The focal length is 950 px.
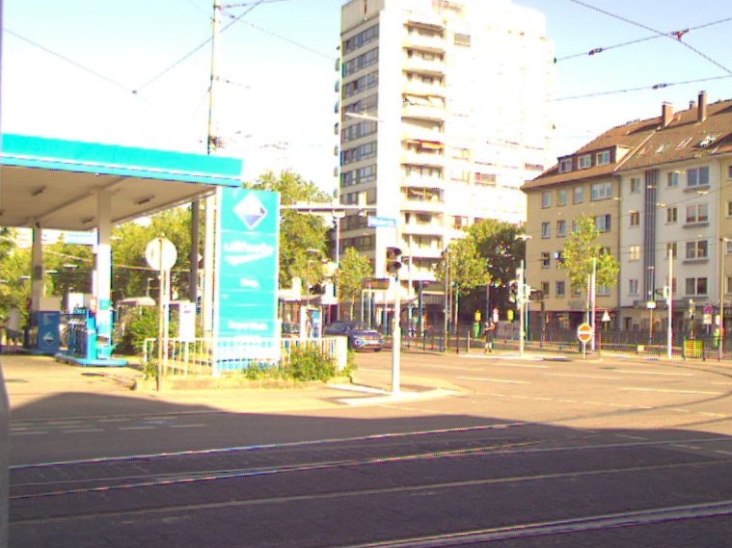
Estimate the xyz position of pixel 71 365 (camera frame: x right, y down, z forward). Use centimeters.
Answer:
(-701, 210, 2259)

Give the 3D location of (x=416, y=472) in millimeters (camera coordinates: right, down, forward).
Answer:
(433, 1659, 8149)

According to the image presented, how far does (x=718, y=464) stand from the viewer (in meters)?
8.78

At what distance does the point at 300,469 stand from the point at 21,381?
11576 millimetres

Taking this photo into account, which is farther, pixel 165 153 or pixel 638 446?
pixel 165 153

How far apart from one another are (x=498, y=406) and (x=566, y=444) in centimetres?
442

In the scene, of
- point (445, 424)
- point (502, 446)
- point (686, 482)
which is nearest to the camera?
point (686, 482)

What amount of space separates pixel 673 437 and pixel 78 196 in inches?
911

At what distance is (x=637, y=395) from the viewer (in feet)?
55.5

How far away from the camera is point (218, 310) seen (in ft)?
64.7

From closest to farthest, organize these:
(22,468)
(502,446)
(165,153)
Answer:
(22,468), (502,446), (165,153)

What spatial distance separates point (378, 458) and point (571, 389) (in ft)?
34.4

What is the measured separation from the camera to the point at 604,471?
820 centimetres

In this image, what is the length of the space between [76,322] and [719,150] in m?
58.9

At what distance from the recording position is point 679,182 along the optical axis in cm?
7551

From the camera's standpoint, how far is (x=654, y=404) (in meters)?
14.9

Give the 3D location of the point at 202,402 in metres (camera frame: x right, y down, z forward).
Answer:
(-2.71, 2.04, 15.62)

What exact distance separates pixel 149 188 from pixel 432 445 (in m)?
19.1

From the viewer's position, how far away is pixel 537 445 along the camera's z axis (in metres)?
9.93

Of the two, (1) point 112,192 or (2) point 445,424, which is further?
(1) point 112,192

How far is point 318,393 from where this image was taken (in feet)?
56.9

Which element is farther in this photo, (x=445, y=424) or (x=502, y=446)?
(x=445, y=424)

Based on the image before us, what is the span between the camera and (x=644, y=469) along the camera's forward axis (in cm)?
839
